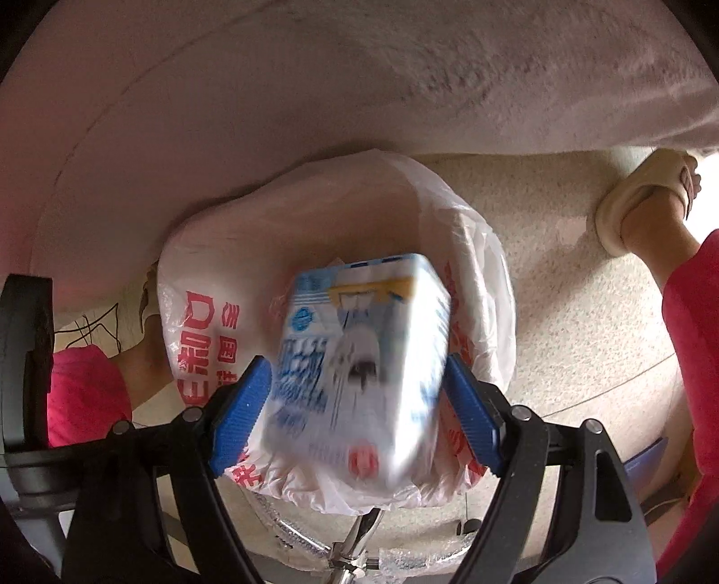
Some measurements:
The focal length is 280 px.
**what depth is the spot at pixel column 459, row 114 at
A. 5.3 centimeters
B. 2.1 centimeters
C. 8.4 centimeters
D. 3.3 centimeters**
C. 8.4 centimeters

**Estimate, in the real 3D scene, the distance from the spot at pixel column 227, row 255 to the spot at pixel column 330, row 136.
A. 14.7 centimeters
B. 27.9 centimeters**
A. 14.7 centimeters

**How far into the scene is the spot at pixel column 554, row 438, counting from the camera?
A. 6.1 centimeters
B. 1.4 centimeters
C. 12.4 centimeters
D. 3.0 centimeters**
A. 6.1 centimeters

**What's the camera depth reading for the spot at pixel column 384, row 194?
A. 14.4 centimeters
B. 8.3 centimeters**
A. 14.4 centimeters

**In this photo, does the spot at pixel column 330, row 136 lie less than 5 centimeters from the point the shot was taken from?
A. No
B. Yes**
A. No

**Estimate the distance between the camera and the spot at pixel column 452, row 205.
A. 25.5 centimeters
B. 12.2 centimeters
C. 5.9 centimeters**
B. 12.2 centimeters

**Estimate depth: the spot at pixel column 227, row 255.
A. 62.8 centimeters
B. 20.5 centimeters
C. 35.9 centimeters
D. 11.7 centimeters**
B. 20.5 centimeters

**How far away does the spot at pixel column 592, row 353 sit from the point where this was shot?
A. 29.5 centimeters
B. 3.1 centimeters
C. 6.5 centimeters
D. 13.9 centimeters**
A. 29.5 centimeters

